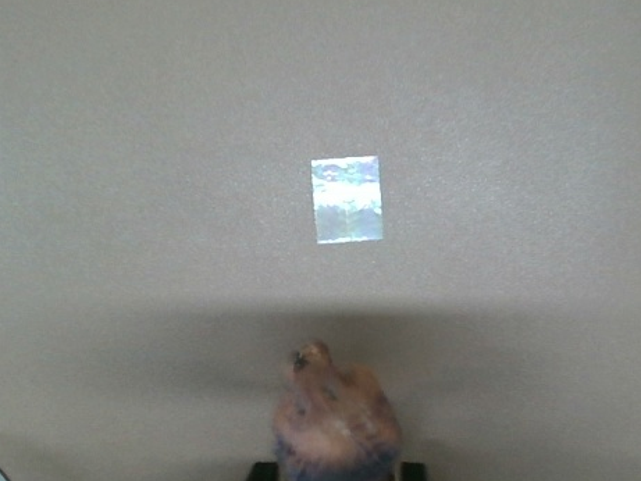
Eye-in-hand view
Input: Which one is more distant from the lens: the statue near <338, 431> or the small shiny square marker near <346, 200>?
Output: The small shiny square marker.
